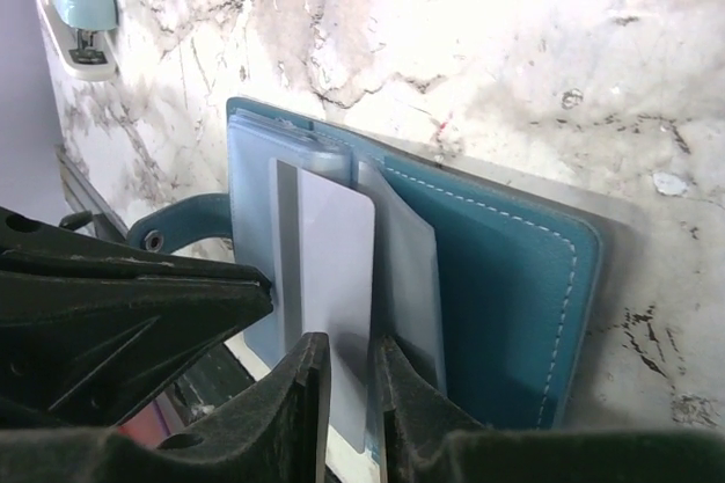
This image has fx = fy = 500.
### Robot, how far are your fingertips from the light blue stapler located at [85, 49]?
about 28.2 centimetres

